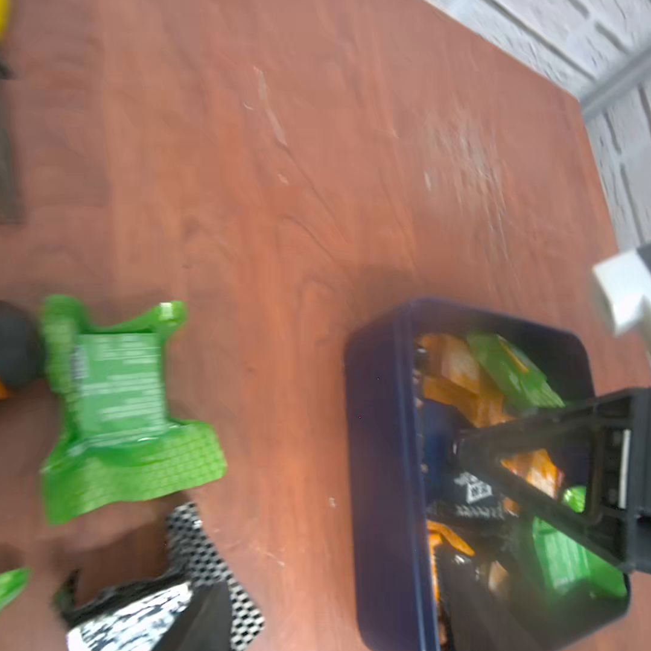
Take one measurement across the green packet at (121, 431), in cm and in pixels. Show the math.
True size ~ 8.0 cm
Edges: (93, 324), (139, 500)
Size in the image = sqrt((139 - 93)**2 + (500 - 324)**2) = 182 px
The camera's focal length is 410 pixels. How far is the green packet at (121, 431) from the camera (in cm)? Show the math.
Distance from the camera = focal length * true size / size in the image = 410 * 8.0 / 182 = 18.0 cm
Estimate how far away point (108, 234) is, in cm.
21.7
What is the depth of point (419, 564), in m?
0.21
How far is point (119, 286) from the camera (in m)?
0.21
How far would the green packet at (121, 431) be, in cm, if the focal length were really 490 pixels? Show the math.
Distance from the camera = focal length * true size / size in the image = 490 * 8.0 / 182 = 21.5 cm
